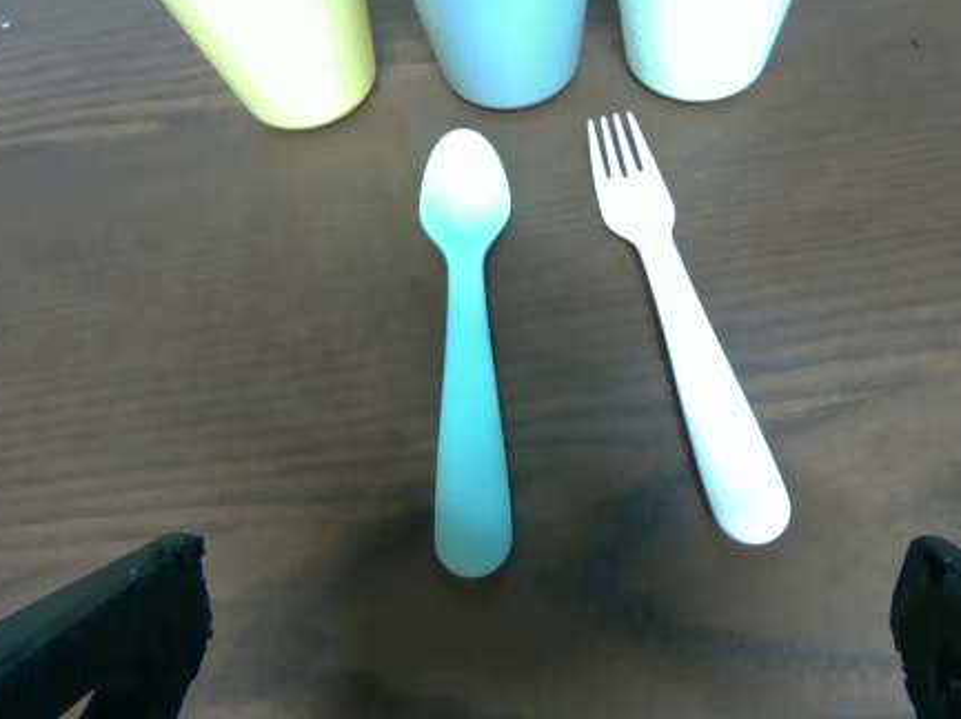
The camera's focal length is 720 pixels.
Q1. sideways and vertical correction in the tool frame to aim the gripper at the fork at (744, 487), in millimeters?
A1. It's 59 millimeters right and 60 millimeters down.

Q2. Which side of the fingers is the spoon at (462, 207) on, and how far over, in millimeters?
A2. It's 28 millimeters left.

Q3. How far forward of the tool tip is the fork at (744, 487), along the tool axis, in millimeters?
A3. The fork at (744, 487) is 92 millimeters ahead.

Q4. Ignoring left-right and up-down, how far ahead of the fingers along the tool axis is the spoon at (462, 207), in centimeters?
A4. That'd be 18.2 centimeters.

